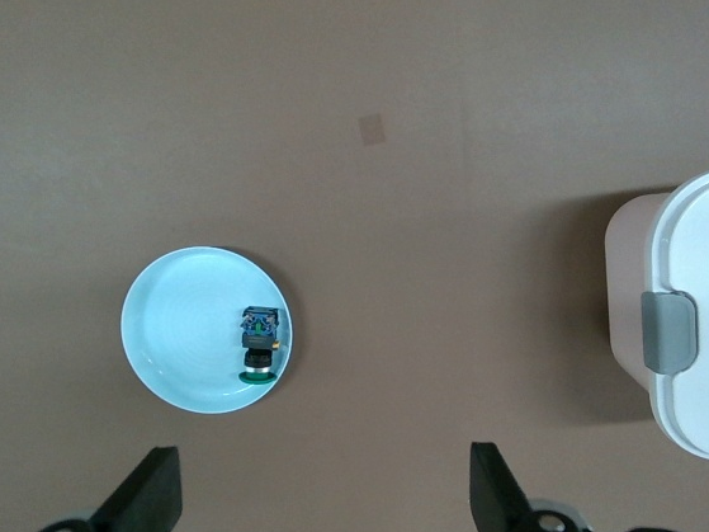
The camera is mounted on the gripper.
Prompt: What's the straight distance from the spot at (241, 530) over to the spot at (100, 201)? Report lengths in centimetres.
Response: 41.3

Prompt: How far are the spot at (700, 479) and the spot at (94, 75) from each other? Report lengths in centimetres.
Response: 80.2

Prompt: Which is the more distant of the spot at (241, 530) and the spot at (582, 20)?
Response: spot at (241, 530)

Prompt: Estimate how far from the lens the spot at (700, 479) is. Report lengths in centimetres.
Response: 55.6

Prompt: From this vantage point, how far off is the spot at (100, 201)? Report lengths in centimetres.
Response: 52.8

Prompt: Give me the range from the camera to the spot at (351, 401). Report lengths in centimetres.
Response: 55.5

